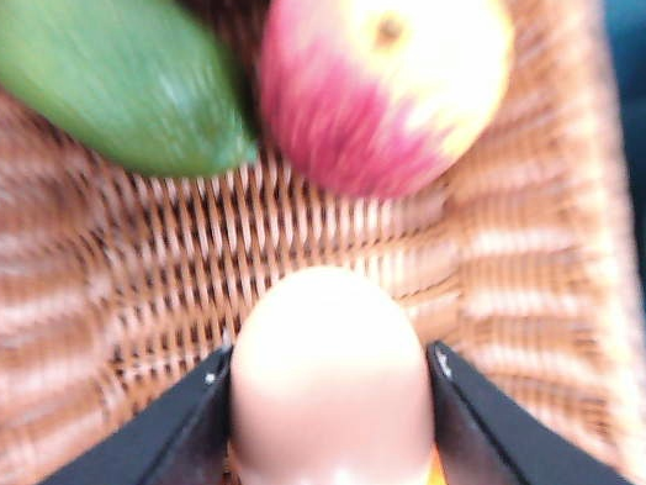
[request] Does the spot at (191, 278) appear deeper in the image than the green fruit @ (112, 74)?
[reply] yep
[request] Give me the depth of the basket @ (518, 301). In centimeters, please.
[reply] 19.1
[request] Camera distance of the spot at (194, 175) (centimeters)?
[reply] 17.5
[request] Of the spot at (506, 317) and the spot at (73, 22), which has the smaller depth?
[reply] spot at (73, 22)
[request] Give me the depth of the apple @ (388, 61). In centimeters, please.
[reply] 13.9
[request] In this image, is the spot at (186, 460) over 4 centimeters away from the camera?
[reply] yep
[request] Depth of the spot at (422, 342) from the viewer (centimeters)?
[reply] 21.5
